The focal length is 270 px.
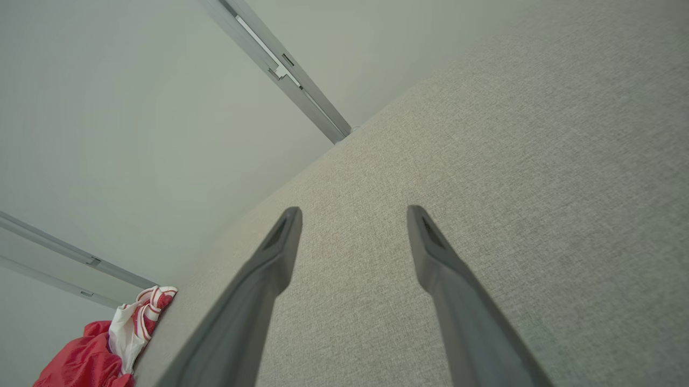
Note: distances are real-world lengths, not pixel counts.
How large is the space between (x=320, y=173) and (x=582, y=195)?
294 mm

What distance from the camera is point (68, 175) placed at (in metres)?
0.692

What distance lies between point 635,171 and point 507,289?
104 mm

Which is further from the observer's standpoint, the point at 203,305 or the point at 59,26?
the point at 59,26

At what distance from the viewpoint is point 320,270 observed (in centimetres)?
26.2

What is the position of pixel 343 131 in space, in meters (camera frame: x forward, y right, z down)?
(0.716, -0.003, -0.164)

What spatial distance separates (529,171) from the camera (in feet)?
0.626

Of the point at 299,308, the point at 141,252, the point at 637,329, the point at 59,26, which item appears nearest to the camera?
the point at 637,329

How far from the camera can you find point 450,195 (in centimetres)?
22.0

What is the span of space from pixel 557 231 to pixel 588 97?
0.391 feet

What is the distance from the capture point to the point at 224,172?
2.440 ft

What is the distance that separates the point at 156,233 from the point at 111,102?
423 mm

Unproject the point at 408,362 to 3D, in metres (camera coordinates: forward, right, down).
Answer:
(0.169, 0.041, 0.109)

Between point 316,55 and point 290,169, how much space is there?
307 mm

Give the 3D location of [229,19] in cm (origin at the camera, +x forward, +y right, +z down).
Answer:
(53.9, -23.7, -35.7)

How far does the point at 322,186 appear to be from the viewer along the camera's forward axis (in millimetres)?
360

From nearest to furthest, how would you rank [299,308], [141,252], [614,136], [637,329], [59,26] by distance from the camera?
[637,329] < [614,136] < [299,308] < [59,26] < [141,252]

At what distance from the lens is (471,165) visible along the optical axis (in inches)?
8.83

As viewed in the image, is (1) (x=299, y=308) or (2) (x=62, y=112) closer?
(1) (x=299, y=308)

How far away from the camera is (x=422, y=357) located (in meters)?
0.166

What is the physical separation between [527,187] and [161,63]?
2.344 feet

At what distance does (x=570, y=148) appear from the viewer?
0.600 feet

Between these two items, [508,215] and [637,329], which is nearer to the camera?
[637,329]
